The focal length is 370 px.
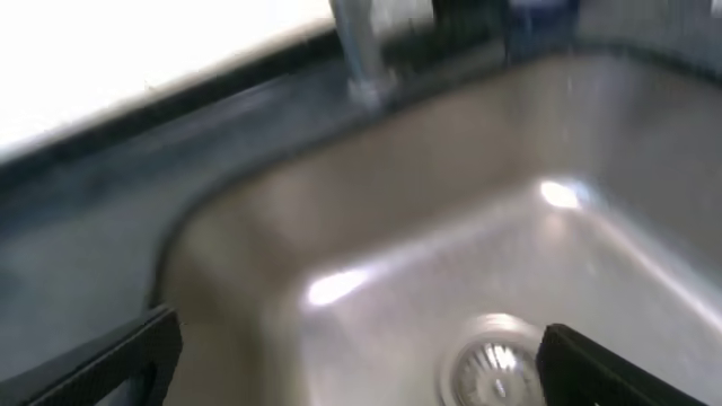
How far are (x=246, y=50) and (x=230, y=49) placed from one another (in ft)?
0.053

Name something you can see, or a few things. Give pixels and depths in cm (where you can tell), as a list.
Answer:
- drain (492, 367)
- sink (361, 338)
- faucet (359, 51): 32.8 cm

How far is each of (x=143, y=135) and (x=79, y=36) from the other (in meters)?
0.105

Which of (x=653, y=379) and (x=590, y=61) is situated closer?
(x=653, y=379)

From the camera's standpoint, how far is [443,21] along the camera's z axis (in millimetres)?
394

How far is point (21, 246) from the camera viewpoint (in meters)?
0.336

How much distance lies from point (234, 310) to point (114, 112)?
0.249m

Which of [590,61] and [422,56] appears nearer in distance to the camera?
[590,61]

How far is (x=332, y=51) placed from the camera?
40.9 centimetres

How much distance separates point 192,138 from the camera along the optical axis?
37.7 centimetres

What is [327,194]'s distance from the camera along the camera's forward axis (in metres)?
0.355

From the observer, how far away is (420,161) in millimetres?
364

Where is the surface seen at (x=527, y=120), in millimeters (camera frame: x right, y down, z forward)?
(165, -85, 362)

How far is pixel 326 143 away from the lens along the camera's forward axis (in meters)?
0.327

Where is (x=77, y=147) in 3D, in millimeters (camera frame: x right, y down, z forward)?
(-302, -64, 393)

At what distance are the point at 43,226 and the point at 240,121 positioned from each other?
209 millimetres

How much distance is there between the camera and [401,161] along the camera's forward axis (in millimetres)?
358
